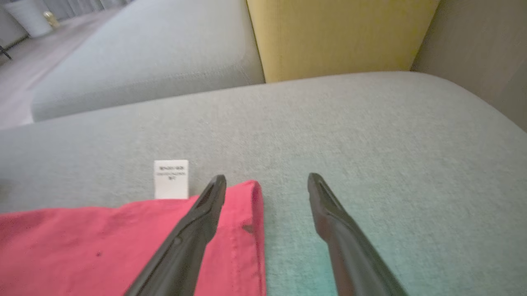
Q1. What is the depth value of the small white care label? Use a full sentence.
A1. The camera sees the small white care label at a depth of 16.4 cm.

Q2. Tell me how wide the small white care label is. Use a full sentence.
A2. The breadth of the small white care label is about 2.6 cm.

